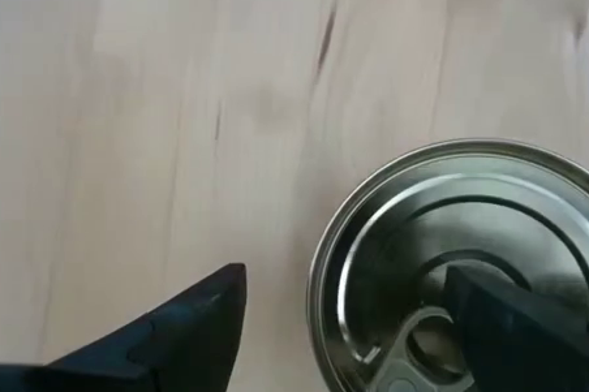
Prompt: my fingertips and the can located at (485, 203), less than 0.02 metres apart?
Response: no

